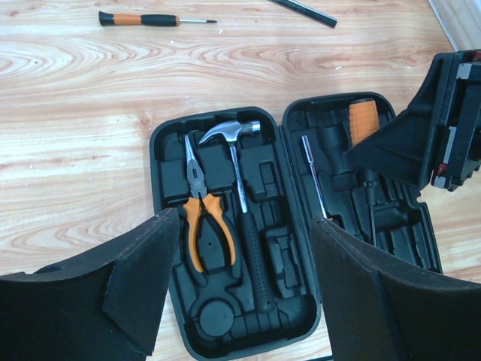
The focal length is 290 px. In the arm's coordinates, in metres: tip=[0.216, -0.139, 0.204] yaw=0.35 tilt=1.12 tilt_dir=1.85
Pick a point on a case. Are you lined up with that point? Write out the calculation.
Case: pixel (222, 326)
Spot straight below the gripper: (221, 238)
Gap right in the picture ≈ 0.005 m
Gap up in the picture ≈ -0.089 m
Picture right, in the arm's axes = (cos(yaw), sin(yaw)) = (cos(0.35), sin(0.35)) = (0.939, 0.343)
Picture up, in the arm's axes = (-sin(yaw), cos(yaw)) = (-0.343, 0.939)
Move = gap right · picture right + gap up · picture up = 0.005 · (0.939, 0.343) + (-0.089) · (-0.343, 0.939) = (0.035, -0.082) m
Target = tip + move = (0.216, -0.139) + (0.035, -0.082) = (0.251, -0.221) m
Length of the move = √(0.035² + (-0.082)²) = 0.089 m
Lined up (within 0.02 m)? 0.089 ≥ 0.02, so no
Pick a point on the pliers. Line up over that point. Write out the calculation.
Pliers: pixel (192, 207)
Spot straight below the gripper: (221, 238)
Gap right in the picture ≈ -0.032 m
Gap up in the picture ≈ 0.031 m
Picture right, in the arm's axes = (cos(yaw), sin(yaw)) = (cos(0.35), sin(0.35)) = (0.939, 0.343)
Picture up, in the arm's axes = (-sin(yaw), cos(yaw)) = (-0.343, 0.939)
Move = gap right · picture right + gap up · picture up = -0.032 · (0.939, 0.343) + 0.031 · (-0.343, 0.939) = (-0.041, 0.018) m
Target = tip + move = (0.216, -0.139) + (-0.041, 0.018) = (0.175, -0.121) m
Length of the move = √((-0.041)² + 0.018²) = 0.045 m
Lined up before moving (within 0.02 m)? 0.045 ≥ 0.02, so no
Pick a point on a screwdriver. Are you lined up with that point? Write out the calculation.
Screwdriver: pixel (107, 19)
Spot straight below the gripper: (221, 238)
Gap right in the picture ≈ -0.148 m
Gap up in the picture ≈ 0.255 m
Picture right, in the arm's axes = (cos(yaw), sin(yaw)) = (cos(0.35), sin(0.35)) = (0.939, 0.343)
Picture up, in the arm's axes = (-sin(yaw), cos(yaw)) = (-0.343, 0.939)
Move = gap right · picture right + gap up · picture up = -0.148 · (0.939, 0.343) + 0.255 · (-0.343, 0.939) = (-0.226, 0.189) m
Target = tip + move = (0.216, -0.139) + (-0.226, 0.189) = (-0.010, 0.050) m
Length of the move = √((-0.226)² + 0.189²) = 0.295 m
Lined up (within 0.02 m)? 0.295 ≥ 0.02, so no
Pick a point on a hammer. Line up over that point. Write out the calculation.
Hammer: pixel (231, 129)
Spot straight below the gripper: (221, 238)
Gap right in the picture ≈ 0.005 m
Gap up in the picture ≈ 0.121 m
Picture right, in the arm's axes = (cos(yaw), sin(yaw)) = (cos(0.35), sin(0.35)) = (0.939, 0.343)
Picture up, in the arm's axes = (-sin(yaw), cos(yaw)) = (-0.343, 0.939)
Move = gap right · picture right + gap up · picture up = 0.005 · (0.939, 0.343) + 0.121 · (-0.343, 0.939) = (-0.037, 0.115) m
Target = tip + move = (0.216, -0.139) + (-0.037, 0.115) = (0.179, -0.024) m
Length of the move = √((-0.037)² + 0.115²) = 0.121 m
Lined up before moving (within 0.02 m)? 0.121 ≥ 0.02, so no
